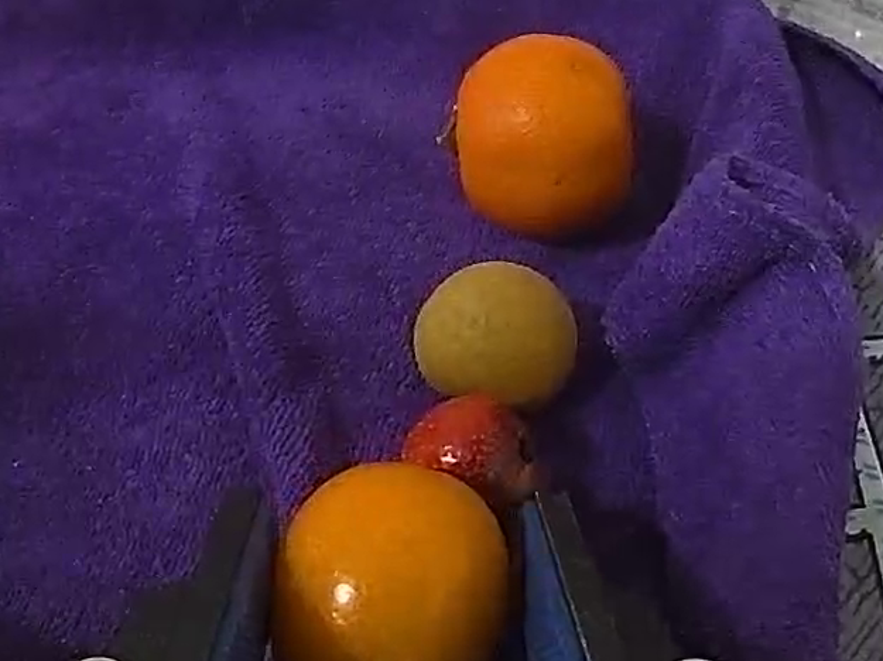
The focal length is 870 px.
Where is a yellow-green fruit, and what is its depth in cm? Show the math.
Location: (492, 331)
Edge pixels: (417, 317), (577, 346)
Apparent size = √((577 − 417)² + (346 − 317)²) = 163 px
True size ≈ 2.7 cm
Depth = focal length × true size / apparent size = 870 × 2.7 / 163 = 14.4 cm
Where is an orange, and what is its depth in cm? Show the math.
Location: (390, 567)
Edge pixels: (273, 594), (501, 627)
Apparent size = √((501 − 273)² + (627 − 594)²) = 230 px
True size ≈ 2.8 cm
Depth = focal length × true size / apparent size = 870 × 2.8 / 230 = 10.6 cm
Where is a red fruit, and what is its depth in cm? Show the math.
Location: (468, 439)
Edge pixels: (425, 416), (537, 476)
Apparent size = √((537 − 425)² + (476 − 416)²) = 127 px
True size ≈ 1.9 cm
Depth = focal length × true size / apparent size = 870 × 1.9 / 127 = 13.0 cm
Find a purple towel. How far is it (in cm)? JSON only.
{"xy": [115, 254], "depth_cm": 19.0}
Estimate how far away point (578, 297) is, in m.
0.170
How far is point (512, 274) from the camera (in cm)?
14.6
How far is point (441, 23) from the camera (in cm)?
21.9
